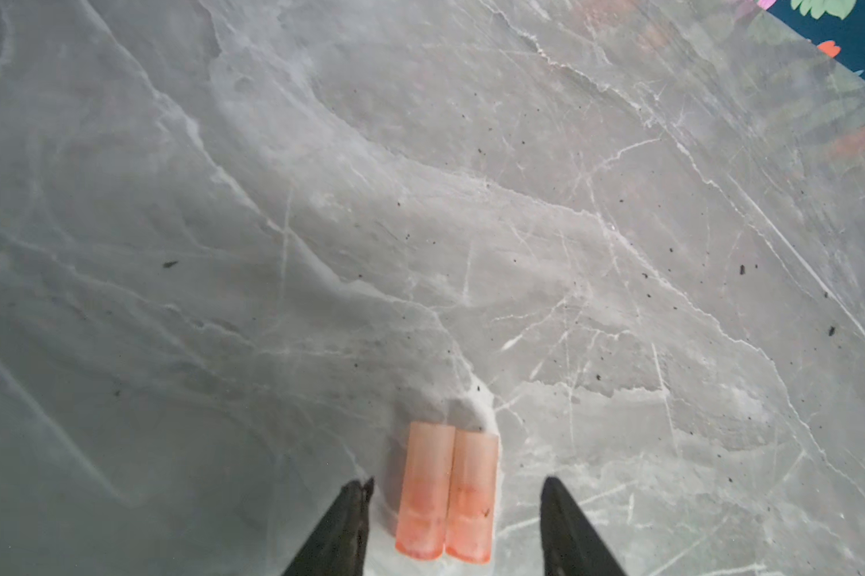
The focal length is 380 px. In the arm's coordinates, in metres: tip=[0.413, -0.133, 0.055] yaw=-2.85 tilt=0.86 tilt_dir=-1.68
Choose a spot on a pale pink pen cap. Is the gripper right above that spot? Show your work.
Pale pink pen cap: pixel (469, 539)
Spot straight below the gripper: (410, 484)
Error right in the image ≈ 0.018 m
Error up in the image ≈ -0.016 m
Image right, in the arm's axes = (cos(yaw), sin(yaw)) = (cos(-2.85), sin(-2.85)) = (-0.958, -0.287)
Image up, in the arm's axes = (-sin(yaw), cos(yaw)) = (0.287, -0.958)
Move = error right × image right + error up × image up = 0.018 × (-0.958, -0.287) + (-0.016) × (0.287, -0.958) = (-0.022, 0.010) m
Target = tip + move = (0.413, -0.133) + (-0.022, 0.010) = (0.391, -0.123) m
Length of the move = √((-0.022)² + 0.010²) = 0.024 m
Lined up (within 0.02 m)? 0.024 ≥ 0.02, so no
